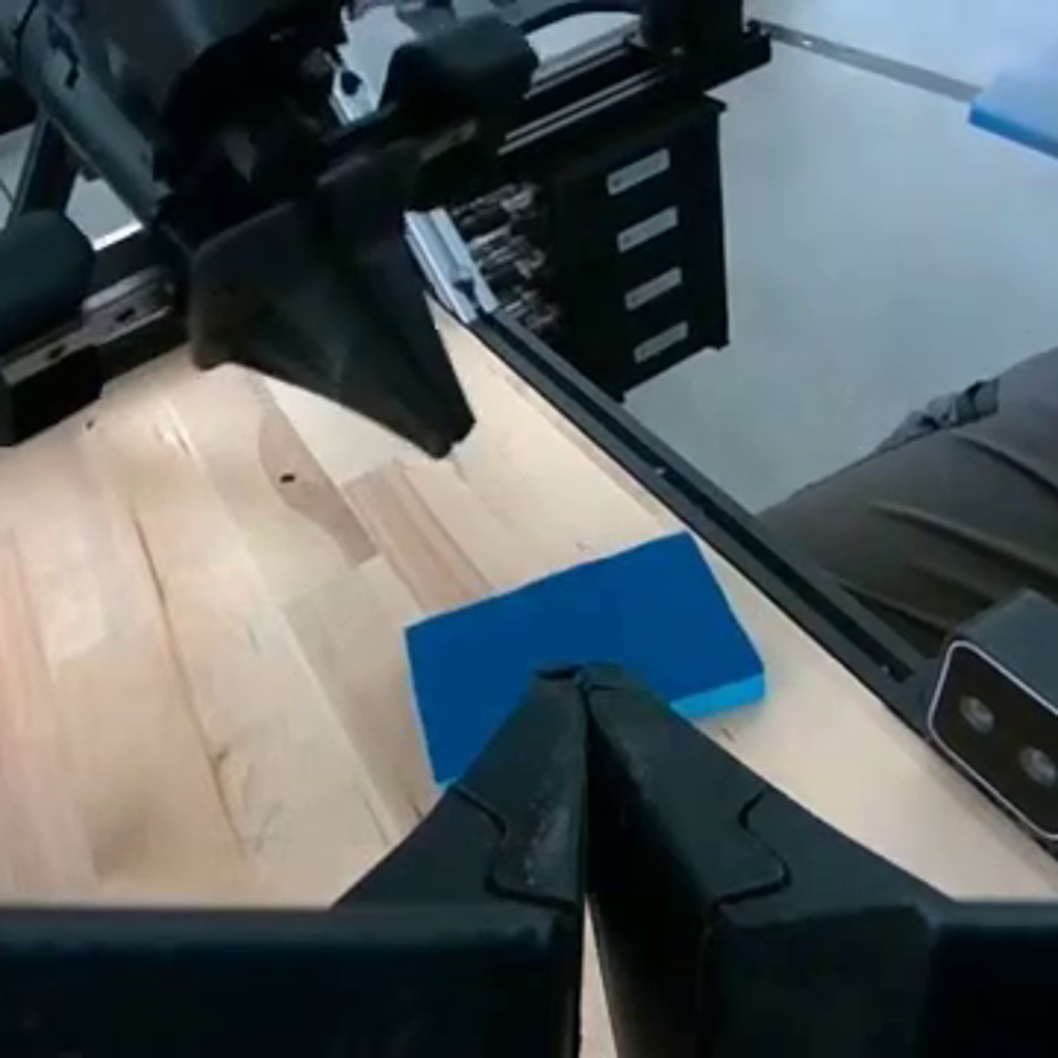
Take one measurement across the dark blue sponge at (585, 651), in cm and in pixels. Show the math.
Actual span ≈ 10.4 cm
Endpoints: (416, 694), (732, 614)
Span in pixels = √((732 − 416)² + (694 − 614)²) = 326 px
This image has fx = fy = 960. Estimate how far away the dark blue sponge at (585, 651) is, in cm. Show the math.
Depth = focal length × actual span / span in pixels = 960 × 10.4 / 326 = 30.6 cm
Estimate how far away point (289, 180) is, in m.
0.25
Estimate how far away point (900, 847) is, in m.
0.25
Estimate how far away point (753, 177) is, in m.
2.06
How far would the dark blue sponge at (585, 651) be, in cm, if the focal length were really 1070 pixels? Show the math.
Depth = focal length × actual span / span in pixels = 1070 × 10.4 / 326 = 34.1 cm
